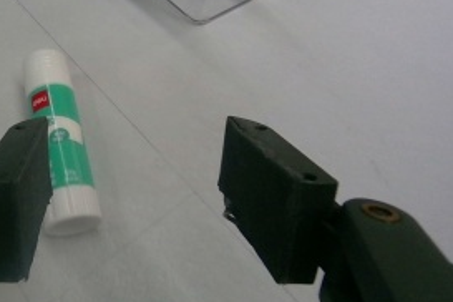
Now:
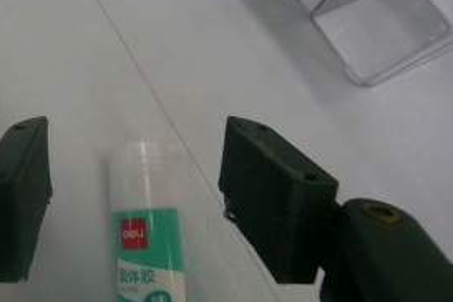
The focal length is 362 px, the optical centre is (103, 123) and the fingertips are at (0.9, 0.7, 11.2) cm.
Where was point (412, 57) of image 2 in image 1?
[228, 8]
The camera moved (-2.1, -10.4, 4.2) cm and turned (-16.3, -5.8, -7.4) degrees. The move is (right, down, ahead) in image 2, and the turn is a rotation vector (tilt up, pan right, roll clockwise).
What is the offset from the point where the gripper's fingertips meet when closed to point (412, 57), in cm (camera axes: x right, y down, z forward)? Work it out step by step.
Same point in image 1: (228, 8)
Lens distortion: small
Without the rotation = (228, 8) rotated by (16.3, 5.8, 7.4) degrees = (317, -105)
Parallax in y = -105 − 57 = -162 px
Pixels from centre = -105 − 123 = -228 px
Depth = (focal length × move down − pixels from centre × move ahead) ÷ parallax = (362 × (-10.4) − (-228) × 4.2) ÷ (-162) = (-3764.8 − (-957.6)) ÷ (-162) = -2807.2 ÷ (-162) = 17.3 cm
Right of the camera = (x − centre x) × depth ÷ focal length = (412 − 103) × 17.3 ÷ 362 = 14.8 cm
Down from the camera = (y − centre y) × depth ÷ focal length = (57 − 123) × 17.3 ÷ 362 = -3.2 cm
From the fingertips = (right, down, depth) − fingertips = (14.8, -3.2, 17.3) − (0.9, 0.7, 11.2) = (13.9, -3.9, 6.1) cm
If I closed now, would that point be between the fingertips? no
